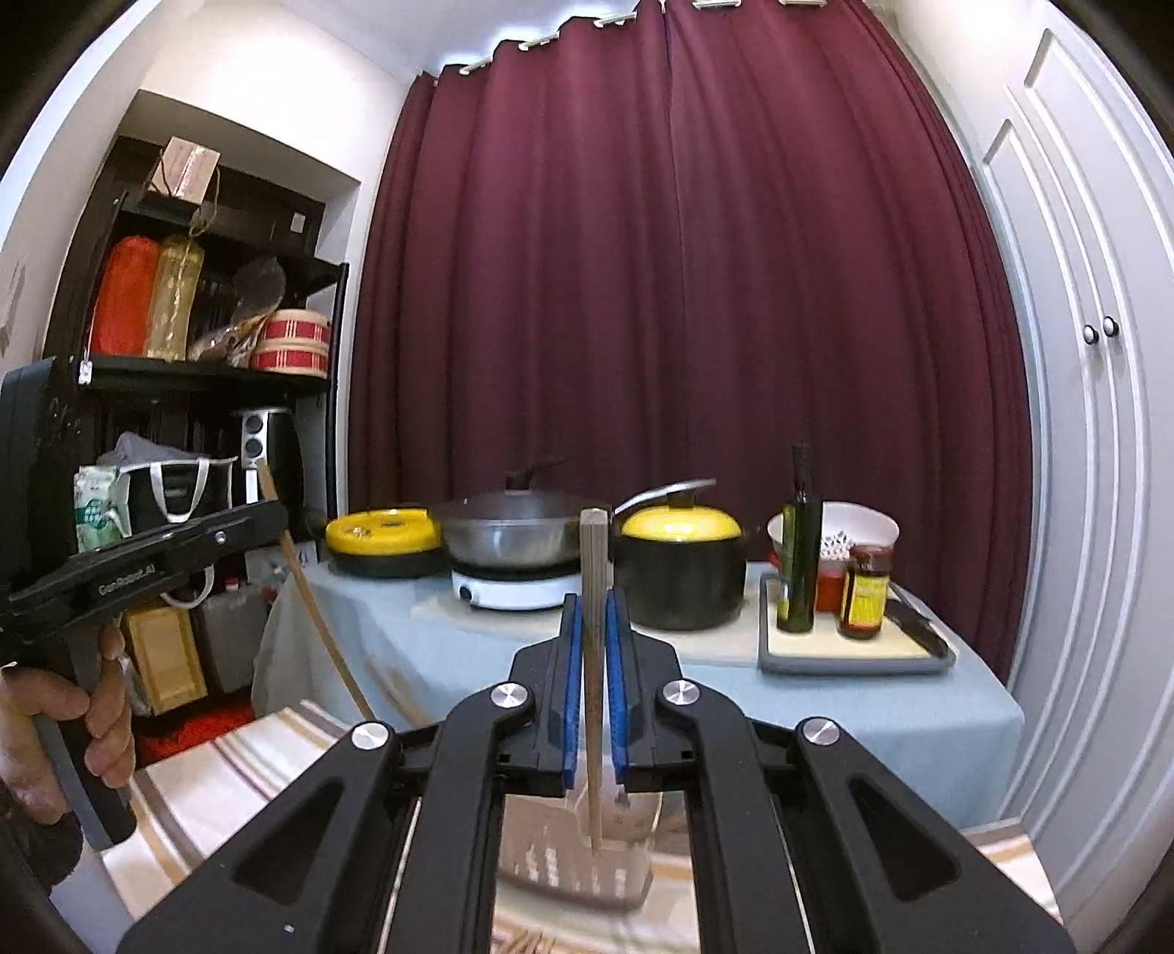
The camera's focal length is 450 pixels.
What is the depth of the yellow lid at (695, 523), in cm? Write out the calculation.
Actual span ≈ 17.8 cm
Edges: (624, 522), (739, 525)
Span in the image = √((739 − 624)² + (525 − 522)²) = 115 px
Depth = focal length × actual span / span in the image = 450 × 17.8 / 115 = 69.7 cm
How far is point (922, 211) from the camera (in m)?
0.621
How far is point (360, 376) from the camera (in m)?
1.177
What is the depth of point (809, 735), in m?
0.065
